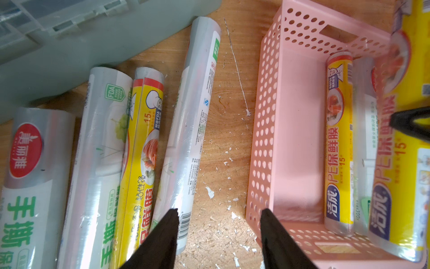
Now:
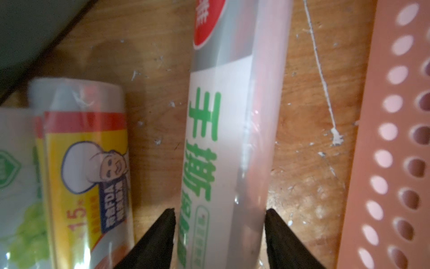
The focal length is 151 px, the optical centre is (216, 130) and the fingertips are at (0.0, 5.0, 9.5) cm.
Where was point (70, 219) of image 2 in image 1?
[145, 117]
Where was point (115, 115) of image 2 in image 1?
[162, 85]
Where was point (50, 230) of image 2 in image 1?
[137, 120]
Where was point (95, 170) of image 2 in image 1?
[156, 102]
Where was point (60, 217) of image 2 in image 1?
[142, 115]
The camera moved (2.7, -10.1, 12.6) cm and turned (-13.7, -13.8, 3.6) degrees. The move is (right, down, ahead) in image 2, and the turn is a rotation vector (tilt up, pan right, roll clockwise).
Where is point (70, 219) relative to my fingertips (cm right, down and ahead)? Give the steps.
In image 1: (145, 117)
Lens distortion: small
Without the rotation = (145, 117) rotated by (13.7, 13.8, -3.6) degrees = (182, 85)
Disparity in y = 85 - 219 = -134 px
Pixels from centre = 85 - 130 = -45 px
Depth = (focal length · move down - pixels from centre · move ahead) / disparity = (151 · (-10.1) - (-45) · 12.6) / (-134) = (-1525.1 - (-567)) / (-134) = -958.1 / (-134) = 7.2 cm
Right of the camera ≈ -7.0 cm
Down from the camera ≈ 4.0 cm
From the fingertips = (right, down, depth) - fingertips = (-7.0, 4.0, 7.2) - (0.0, 5.0, 9.5) = (-7.0, -1.0, -2.3) cm
Would closing now pinch that exact spot? no
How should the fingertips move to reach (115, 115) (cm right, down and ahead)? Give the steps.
In image 1: (162, 85)
Lens distortion: small
Without the rotation = (162, 85) rotated by (13.7, 13.8, -3.6) degrees = (193, 49)
Disparity in x = 193 - 115 = 78 px
Pixels from centre = 193 - 216 = -23 px
Depth = (focal length · move right - pixels from centre · move ahead) / disparity = (151 · 2.7 - (-23) · 12.6) / 78 = (407.7 - (-289.8)) / 78 = 697.5 / 78 = 8.9 cm
Right of the camera = (x - centre x) · depth / focal length = (115 - 216) · 8.9 / 151 = -6.0 cm
Down from the camera = (y - centre y) · depth / focal length = (115 - 130) · 8.9 / 151 = -0.9 cm
From the fingertips = (right, down, depth) - fingertips = (-6.0, -0.9, 8.9) - (0.0, 5.0, 9.5) = (-6.0, -5.9, -0.6) cm
Would closing now pinch that exact spot? no
